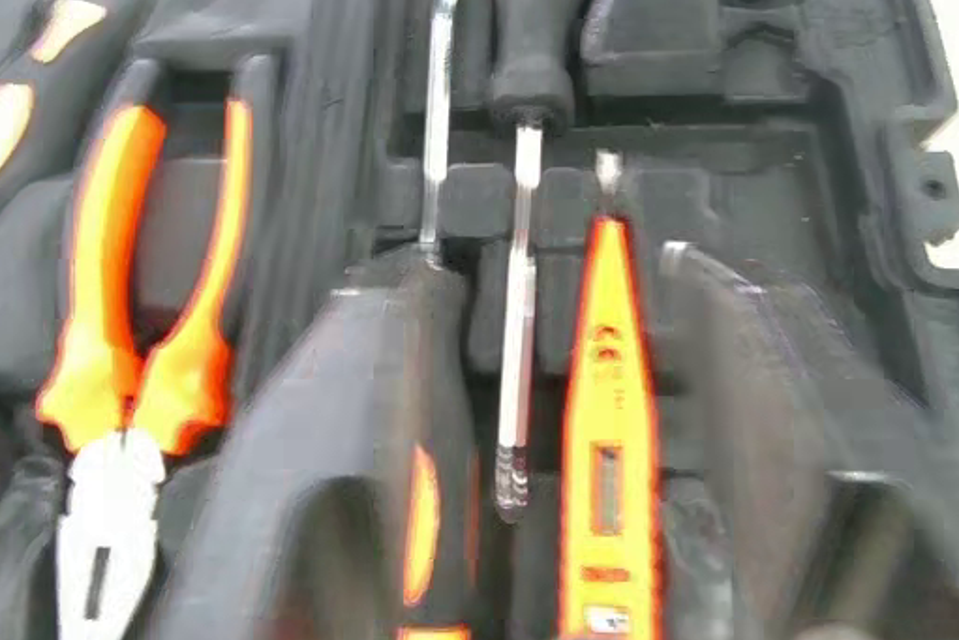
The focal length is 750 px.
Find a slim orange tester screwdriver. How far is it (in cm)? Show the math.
Pixel: (608, 396)
Endpoints: (565, 436), (657, 436)
Size in the image = 657 - 565 = 92 px
Physical size ~ 1.9 cm
Depth = focal length * physical size / size in the image = 750 * 1.9 / 92 = 15.5 cm
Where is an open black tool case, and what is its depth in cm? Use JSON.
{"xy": [869, 79], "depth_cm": 17.4}
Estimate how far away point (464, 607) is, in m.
0.146
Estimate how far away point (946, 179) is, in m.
0.159
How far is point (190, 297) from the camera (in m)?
0.178
